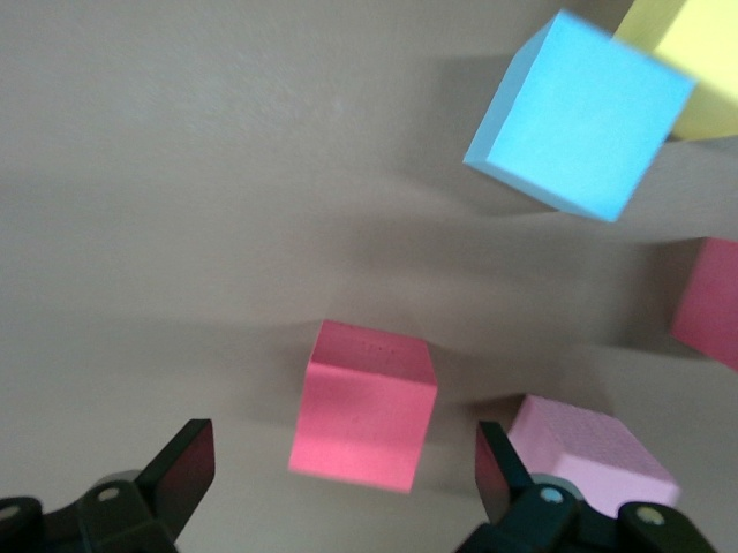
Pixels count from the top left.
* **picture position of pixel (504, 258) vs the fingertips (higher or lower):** Higher.
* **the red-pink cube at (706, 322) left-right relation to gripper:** Right.
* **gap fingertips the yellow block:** 206 millimeters.
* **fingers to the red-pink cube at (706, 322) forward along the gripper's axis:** 73 millimeters.
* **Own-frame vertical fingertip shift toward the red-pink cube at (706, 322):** Up.
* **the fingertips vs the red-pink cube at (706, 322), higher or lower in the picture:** Lower.
